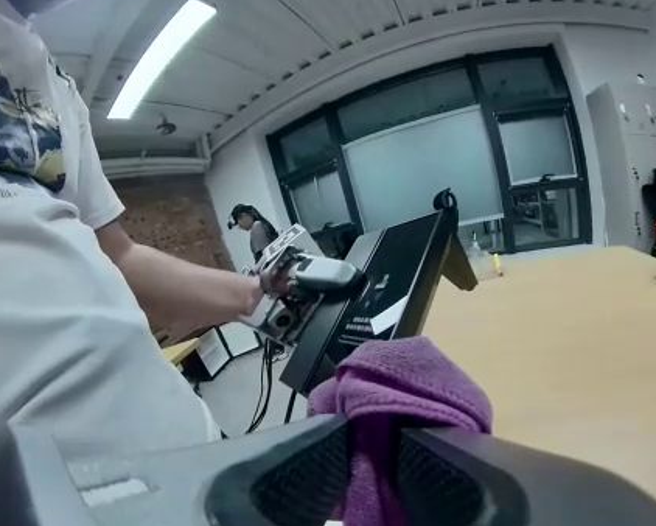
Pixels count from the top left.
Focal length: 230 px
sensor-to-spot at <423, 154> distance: 7.4ft
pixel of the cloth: <392, 400>
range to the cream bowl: Not in the image
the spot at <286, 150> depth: 9.9ft
